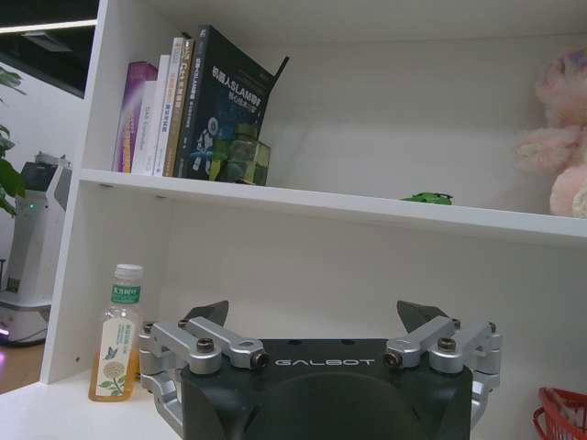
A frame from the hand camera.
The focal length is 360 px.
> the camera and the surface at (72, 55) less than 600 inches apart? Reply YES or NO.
YES
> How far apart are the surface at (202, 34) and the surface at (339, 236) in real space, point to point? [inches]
It comes to 16.1 inches.
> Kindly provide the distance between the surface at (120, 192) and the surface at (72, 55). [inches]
My estimate is 274.7 inches.
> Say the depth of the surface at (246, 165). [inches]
Roughly 23.5 inches from the viewpoint.
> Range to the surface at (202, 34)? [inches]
22.7 inches from the camera.
